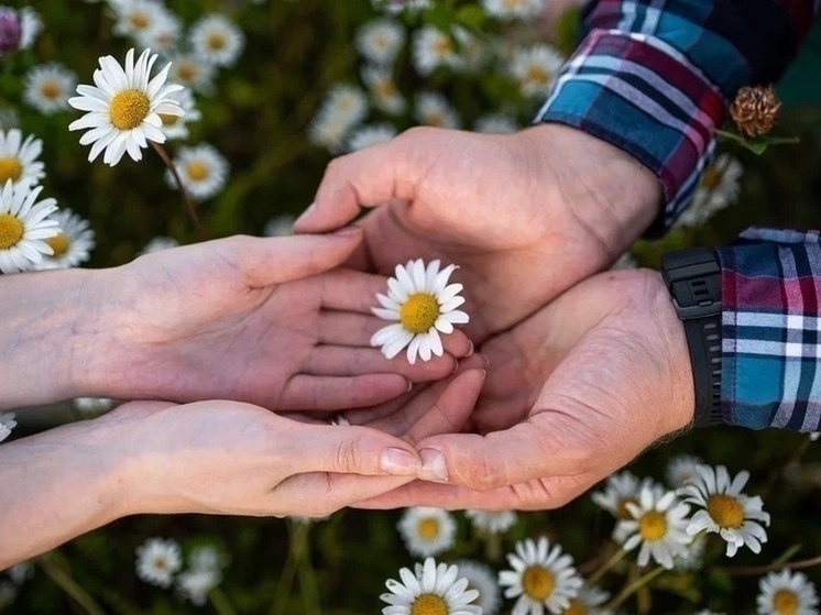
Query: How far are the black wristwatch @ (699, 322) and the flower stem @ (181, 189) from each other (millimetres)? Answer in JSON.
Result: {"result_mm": 229}
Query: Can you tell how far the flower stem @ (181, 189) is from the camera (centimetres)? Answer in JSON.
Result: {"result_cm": 60.0}
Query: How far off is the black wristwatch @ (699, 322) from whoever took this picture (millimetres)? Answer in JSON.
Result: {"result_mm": 554}
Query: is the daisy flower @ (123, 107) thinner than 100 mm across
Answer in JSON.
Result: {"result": true}
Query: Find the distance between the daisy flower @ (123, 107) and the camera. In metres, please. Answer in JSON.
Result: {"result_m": 0.554}
